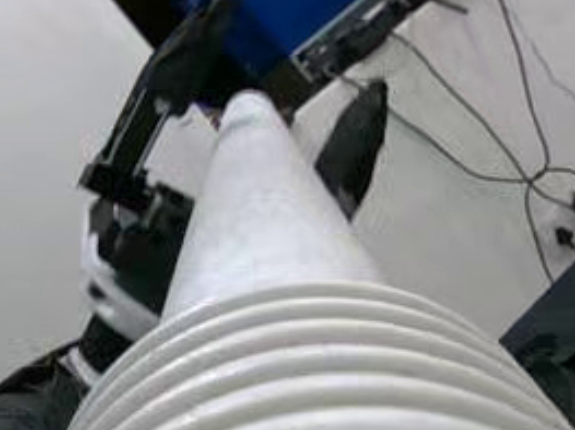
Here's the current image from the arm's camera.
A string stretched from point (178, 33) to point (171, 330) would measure 27.1 centimetres.
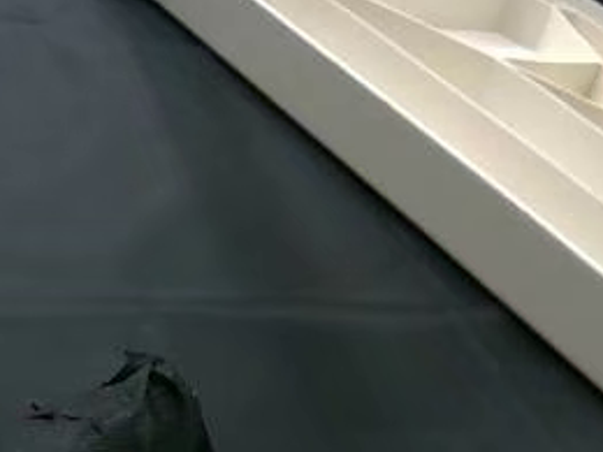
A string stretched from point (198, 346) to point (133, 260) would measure 3.9 centimetres.
